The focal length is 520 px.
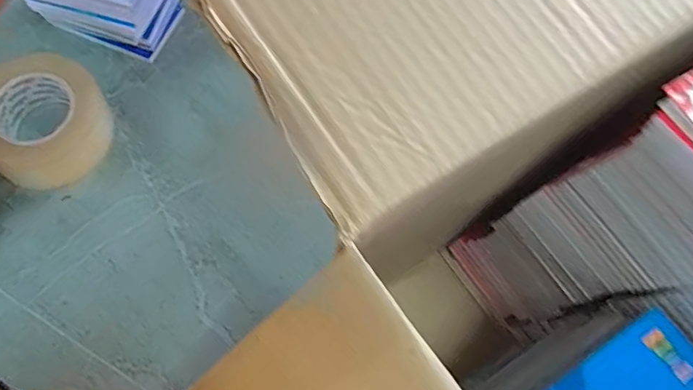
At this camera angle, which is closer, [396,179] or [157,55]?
[396,179]

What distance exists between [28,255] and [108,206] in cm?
9.2

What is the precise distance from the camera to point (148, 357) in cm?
44.7

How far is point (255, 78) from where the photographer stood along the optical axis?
0.228m

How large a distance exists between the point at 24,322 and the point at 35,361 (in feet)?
0.130

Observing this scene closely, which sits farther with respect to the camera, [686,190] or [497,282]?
[497,282]

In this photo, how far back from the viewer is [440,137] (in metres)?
0.233

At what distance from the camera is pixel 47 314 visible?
0.453 m

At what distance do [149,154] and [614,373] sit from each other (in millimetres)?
449

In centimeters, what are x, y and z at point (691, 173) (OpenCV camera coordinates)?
(16.1, -0.9, 27.6)

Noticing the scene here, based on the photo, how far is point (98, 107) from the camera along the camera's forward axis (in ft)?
1.593

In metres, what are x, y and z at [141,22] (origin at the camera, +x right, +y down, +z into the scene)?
(-0.221, -0.185, 0.541)

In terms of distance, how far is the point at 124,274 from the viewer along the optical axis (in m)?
0.477

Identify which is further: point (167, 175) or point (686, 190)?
point (167, 175)

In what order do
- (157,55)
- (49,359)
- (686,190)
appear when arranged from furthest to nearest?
(157,55) > (49,359) > (686,190)

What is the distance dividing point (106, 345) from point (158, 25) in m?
0.355

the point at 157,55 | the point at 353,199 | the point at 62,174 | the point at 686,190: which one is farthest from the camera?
the point at 157,55

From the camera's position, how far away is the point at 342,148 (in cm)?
22.5

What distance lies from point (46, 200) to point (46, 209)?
0.011 m

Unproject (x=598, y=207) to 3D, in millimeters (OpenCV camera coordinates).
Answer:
(149, 9, 341)

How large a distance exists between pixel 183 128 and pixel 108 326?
22.5cm

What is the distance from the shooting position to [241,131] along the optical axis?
0.552 m

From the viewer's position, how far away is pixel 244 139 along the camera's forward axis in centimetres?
54.7
